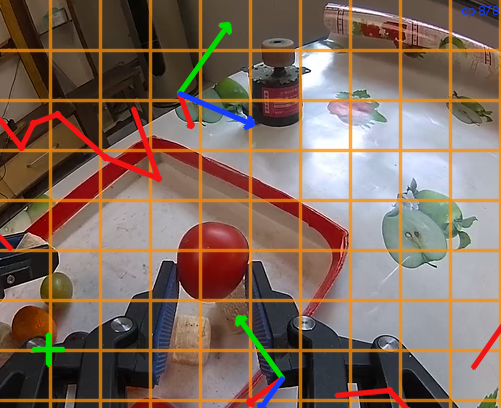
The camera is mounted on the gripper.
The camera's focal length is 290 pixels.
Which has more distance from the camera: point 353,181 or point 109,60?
point 109,60
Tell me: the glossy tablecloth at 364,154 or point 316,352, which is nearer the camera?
point 316,352
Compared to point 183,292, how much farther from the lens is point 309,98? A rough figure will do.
163 mm
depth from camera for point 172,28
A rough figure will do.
1562 mm
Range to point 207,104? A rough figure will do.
324 mm
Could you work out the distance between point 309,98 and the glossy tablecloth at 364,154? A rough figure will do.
122 mm
